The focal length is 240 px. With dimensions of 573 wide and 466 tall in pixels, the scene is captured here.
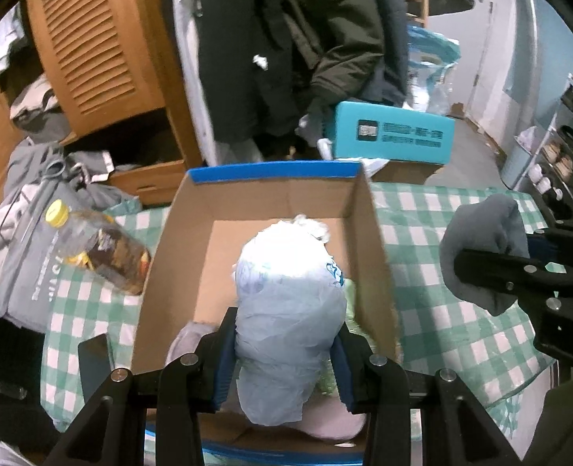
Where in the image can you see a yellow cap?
(57,213)

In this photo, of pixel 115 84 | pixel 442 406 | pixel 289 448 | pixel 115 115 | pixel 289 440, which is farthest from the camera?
pixel 115 115

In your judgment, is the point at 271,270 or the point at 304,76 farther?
the point at 304,76

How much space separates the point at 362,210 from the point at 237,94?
1.305 ft

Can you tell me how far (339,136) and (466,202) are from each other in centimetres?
31.1

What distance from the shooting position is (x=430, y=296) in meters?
0.296

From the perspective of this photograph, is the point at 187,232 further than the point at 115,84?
No

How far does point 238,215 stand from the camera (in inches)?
14.44

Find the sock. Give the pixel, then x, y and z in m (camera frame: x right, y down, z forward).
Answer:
[481,245], at (0.095, 0.004, 0.090)

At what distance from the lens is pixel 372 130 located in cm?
49.6

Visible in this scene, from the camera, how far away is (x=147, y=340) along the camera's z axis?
0.622 feet

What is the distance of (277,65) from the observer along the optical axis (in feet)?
1.485

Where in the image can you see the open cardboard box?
(189,261)

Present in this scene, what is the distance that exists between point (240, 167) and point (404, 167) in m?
0.482

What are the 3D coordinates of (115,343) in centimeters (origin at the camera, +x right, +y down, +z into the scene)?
(-26.2, 16.4, 27.1)

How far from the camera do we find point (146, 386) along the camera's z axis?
0.060 metres

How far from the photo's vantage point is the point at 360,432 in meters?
0.167

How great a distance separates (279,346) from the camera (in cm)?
8.0

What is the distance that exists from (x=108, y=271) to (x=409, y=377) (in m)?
0.319

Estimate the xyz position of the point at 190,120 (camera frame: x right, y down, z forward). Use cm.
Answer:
(-30.2, -36.5, 66.9)

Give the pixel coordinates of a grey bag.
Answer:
(19, 253)
